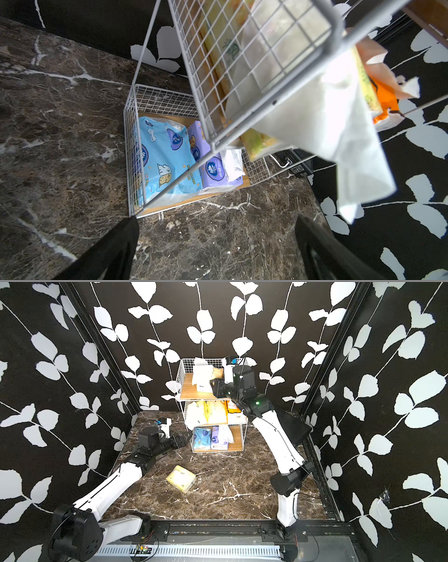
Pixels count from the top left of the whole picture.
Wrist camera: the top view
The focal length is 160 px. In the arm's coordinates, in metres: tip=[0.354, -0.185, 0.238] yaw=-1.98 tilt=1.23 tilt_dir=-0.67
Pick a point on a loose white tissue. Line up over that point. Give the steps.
Loose white tissue: pixel (351, 135)
Spot straight below the gripper: (133, 252)
Offset right in the image ~ 0.006 m
Offset up in the image ~ 0.018 m
Image right, in the arm's axes = (cos(yaw), sin(yaw)) = (cos(-1.98), sin(-1.98)) = (-0.398, -0.917)
Image up, in the arm's axes = (-sin(yaw), cos(yaw)) = (0.917, -0.398)
Move = offset right * image right + offset up * image up = 0.006 * (-0.398, -0.917) + 0.018 * (0.917, -0.398) = (0.014, -0.013) m
Goal = tip + move = (0.354, -0.185) + (0.014, -0.013) = (0.368, -0.198) m
Distance to move = sqrt(0.014**2 + (-0.013)**2) = 0.019 m
Lined up to begin with (within 0.02 m)? 0.019 < 0.02, so yes
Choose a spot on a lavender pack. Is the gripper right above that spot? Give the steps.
Lavender pack: pixel (211, 167)
Spot straight below the gripper: (133, 252)
Offset right in the image ~ 0.080 m
Offset up in the image ~ 0.122 m
Image right, in the arm's axes = (cos(yaw), sin(yaw)) = (cos(-1.98), sin(-1.98)) = (-0.398, -0.917)
Image up, in the arm's axes = (-sin(yaw), cos(yaw)) = (0.917, -0.398)
Move = offset right * image right + offset up * image up = 0.080 * (-0.398, -0.917) + 0.122 * (0.917, -0.398) = (0.080, -0.122) m
Goal = tip + move = (0.354, -0.185) + (0.080, -0.122) = (0.434, -0.307) m
Distance to move = sqrt(0.080**2 + (-0.122)**2) = 0.146 m
Lined up (within 0.02 m)? 0.146 >= 0.02, so no
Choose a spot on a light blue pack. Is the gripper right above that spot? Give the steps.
Light blue pack: pixel (165, 154)
Spot straight below the gripper: (133, 252)
Offset right in the image ~ -0.004 m
Offset up in the image ~ 0.123 m
Image right, in the arm's axes = (cos(yaw), sin(yaw)) = (cos(-1.98), sin(-1.98)) = (-0.398, -0.917)
Image up, in the arm's axes = (-sin(yaw), cos(yaw)) = (0.917, -0.398)
Move = offset right * image right + offset up * image up = -0.004 * (-0.398, -0.917) + 0.123 * (0.917, -0.398) = (0.114, -0.045) m
Goal = tip + move = (0.354, -0.185) + (0.114, -0.045) = (0.468, -0.230) m
Distance to move = sqrt(0.114**2 + (-0.045)**2) = 0.123 m
Lined up (within 0.02 m)? 0.123 >= 0.02, so no
